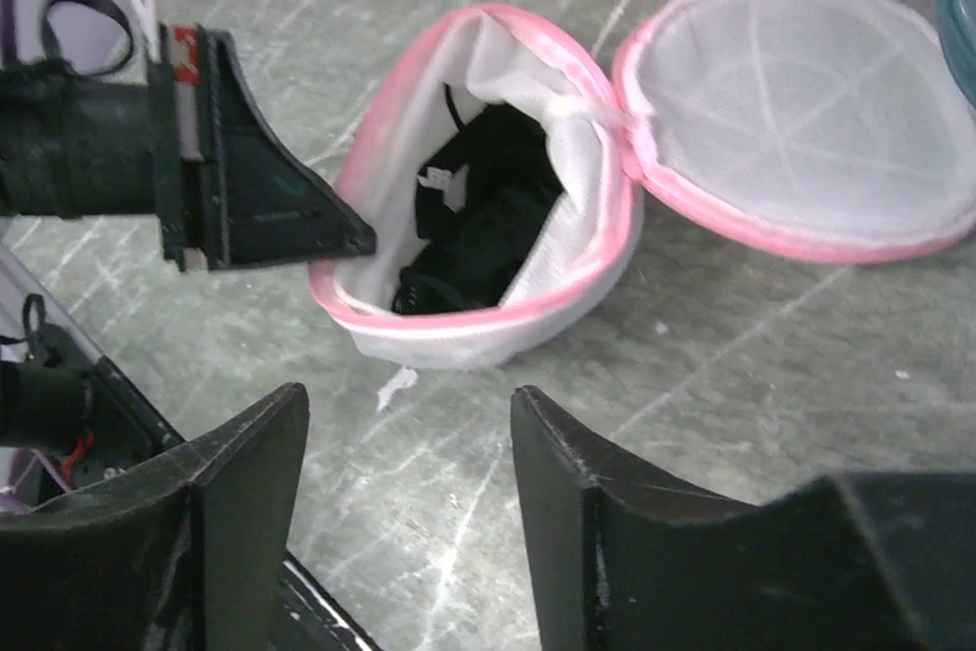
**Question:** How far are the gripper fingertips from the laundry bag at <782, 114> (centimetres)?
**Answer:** 24.0

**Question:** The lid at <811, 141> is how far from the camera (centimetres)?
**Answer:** 26.7

